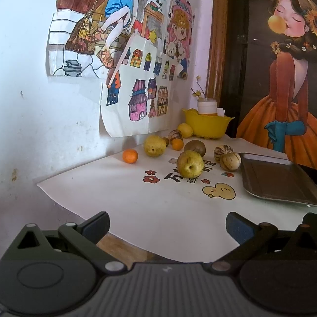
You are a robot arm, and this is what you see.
Q: Is it the case that the point at <93, 230> is closer to the camera than the yellow pear at <190, 163>?
A: yes
Q: Is the empty metal tray at <278, 180> nearer the camera than the yellow bowl at <207, 123> is?
A: yes
Q: Does the point at <143, 290> or the point at <200, 193> sit farther from the camera?
A: the point at <200, 193>
Q: Farther one, the point at <180, 53> or the point at <208, 186>?
A: the point at <180, 53>
Q: Tell me if the point at <152, 171> is beyond 900 mm from the camera.
A: no
Q: What's the z-distance of the point at <104, 108> from the camera?
A: 370 mm
Q: How long would a straight line from the yellow bowl at <207, 123> to the point at <93, 230> be?
A: 633 mm
